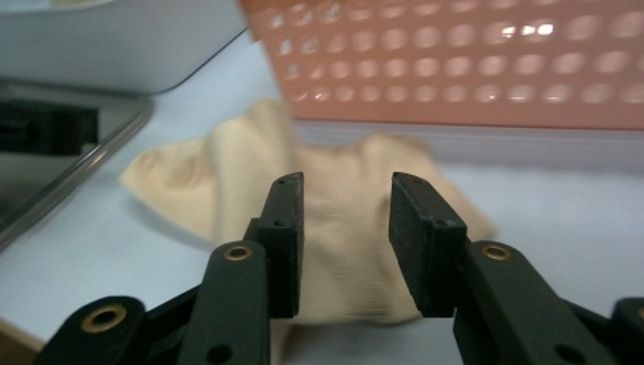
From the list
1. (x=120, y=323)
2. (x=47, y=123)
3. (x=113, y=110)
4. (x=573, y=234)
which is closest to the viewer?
(x=120, y=323)

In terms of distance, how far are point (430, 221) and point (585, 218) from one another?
0.337 feet

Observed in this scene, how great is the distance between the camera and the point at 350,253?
0.124 metres

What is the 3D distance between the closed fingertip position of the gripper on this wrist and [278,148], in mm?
42

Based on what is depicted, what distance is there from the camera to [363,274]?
11.5 cm

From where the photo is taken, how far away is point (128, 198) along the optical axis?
0.653 ft

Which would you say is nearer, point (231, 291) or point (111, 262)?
point (231, 291)

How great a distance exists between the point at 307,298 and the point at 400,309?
31mm

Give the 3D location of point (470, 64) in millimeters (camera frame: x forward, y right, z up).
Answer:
(156, 71, 56)

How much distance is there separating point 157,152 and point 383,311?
0.158 meters

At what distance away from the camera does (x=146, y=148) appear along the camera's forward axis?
0.234 meters

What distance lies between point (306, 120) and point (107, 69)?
7.63 inches

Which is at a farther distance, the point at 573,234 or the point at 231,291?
the point at 573,234

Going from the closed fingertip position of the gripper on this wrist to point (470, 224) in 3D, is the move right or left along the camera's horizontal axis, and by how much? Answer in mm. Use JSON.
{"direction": "right", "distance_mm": 54}

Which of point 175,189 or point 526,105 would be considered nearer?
point 526,105

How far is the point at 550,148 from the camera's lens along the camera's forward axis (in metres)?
0.161

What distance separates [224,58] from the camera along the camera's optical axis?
0.317 meters

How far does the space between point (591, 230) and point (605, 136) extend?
61 millimetres

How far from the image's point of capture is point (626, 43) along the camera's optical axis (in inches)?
5.15

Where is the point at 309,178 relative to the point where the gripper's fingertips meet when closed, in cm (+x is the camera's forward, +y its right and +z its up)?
(5.9, -1.5, 0.8)

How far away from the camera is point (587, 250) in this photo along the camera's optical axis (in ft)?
0.405

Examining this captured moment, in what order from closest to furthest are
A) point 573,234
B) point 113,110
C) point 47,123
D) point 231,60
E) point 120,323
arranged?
point 120,323 → point 573,234 → point 47,123 → point 113,110 → point 231,60

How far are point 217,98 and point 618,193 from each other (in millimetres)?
254

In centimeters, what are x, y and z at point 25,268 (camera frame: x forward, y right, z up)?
(17.5, -15.8, -4.6)

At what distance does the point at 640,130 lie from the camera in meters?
0.156

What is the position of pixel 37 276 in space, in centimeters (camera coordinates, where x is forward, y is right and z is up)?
(17.0, -14.7, -4.9)

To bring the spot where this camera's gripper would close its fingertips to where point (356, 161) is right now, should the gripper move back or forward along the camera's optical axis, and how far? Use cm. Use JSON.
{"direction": "forward", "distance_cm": 6.1}
